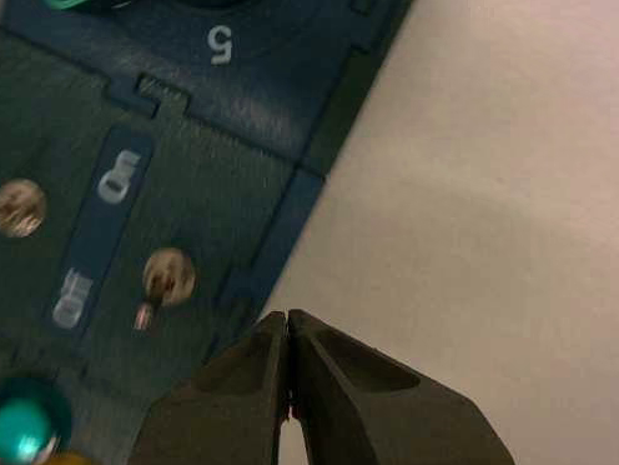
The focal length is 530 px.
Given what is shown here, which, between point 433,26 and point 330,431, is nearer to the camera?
point 330,431

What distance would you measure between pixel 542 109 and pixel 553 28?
3.3cm

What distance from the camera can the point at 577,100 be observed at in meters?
0.24

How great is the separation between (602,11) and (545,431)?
201 millimetres

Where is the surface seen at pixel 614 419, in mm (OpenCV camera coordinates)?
(153, 94, 282)

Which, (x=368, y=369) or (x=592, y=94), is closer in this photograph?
(x=368, y=369)

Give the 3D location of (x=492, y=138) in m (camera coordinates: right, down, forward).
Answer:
(0.080, -0.042, 0.244)

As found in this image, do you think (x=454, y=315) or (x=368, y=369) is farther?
(x=454, y=315)

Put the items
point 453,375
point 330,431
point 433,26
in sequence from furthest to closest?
point 453,375 → point 433,26 → point 330,431

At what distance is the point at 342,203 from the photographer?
0.818ft

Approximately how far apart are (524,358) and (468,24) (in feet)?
0.53

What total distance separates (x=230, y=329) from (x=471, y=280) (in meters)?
0.12

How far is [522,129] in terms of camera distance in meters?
0.24

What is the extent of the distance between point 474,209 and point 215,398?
19.3cm

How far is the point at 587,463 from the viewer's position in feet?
0.95

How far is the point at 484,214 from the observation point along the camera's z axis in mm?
253

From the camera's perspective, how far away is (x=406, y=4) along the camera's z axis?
0.23 metres

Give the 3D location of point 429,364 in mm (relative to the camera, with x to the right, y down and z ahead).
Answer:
(60, 66, 273)

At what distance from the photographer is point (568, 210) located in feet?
0.83

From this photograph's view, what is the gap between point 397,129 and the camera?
0.794ft

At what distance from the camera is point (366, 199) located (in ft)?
0.82

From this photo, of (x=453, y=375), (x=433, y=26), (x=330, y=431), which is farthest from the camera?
(x=453, y=375)

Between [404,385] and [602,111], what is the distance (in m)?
0.20
